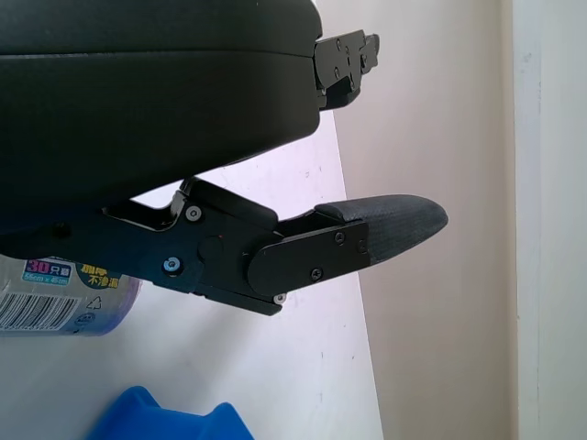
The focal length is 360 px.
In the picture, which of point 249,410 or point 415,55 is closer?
point 249,410

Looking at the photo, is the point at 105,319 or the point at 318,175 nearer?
the point at 105,319

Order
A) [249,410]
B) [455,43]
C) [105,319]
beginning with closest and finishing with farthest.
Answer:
[105,319]
[249,410]
[455,43]

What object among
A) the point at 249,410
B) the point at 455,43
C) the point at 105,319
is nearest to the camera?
the point at 105,319

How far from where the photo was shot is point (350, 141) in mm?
587

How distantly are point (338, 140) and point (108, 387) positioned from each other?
0.48m

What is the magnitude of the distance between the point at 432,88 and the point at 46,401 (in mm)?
550

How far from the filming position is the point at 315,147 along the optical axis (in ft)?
1.65

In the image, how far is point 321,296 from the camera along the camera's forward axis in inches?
20.36

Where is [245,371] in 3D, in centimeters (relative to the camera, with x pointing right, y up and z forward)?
(-4.5, -14.6, 33.8)

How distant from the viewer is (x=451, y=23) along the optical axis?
0.48 meters

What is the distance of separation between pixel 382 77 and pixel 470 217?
0.865 feet

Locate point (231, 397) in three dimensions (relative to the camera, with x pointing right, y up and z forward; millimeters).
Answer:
(-54, -161, 318)

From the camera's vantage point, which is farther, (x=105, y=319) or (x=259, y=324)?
(x=259, y=324)

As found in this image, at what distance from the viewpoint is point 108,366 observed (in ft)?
0.68

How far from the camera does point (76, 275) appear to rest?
140 mm

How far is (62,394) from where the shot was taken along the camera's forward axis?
18.4cm

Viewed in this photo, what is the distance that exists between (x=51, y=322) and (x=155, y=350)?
0.11 meters

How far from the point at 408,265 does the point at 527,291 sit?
18.7 cm

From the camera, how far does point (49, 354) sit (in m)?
0.18

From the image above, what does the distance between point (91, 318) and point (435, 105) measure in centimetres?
52.2

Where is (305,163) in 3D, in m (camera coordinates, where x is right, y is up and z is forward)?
(0.017, 0.070, 0.473)

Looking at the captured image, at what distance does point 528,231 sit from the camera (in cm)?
53.7
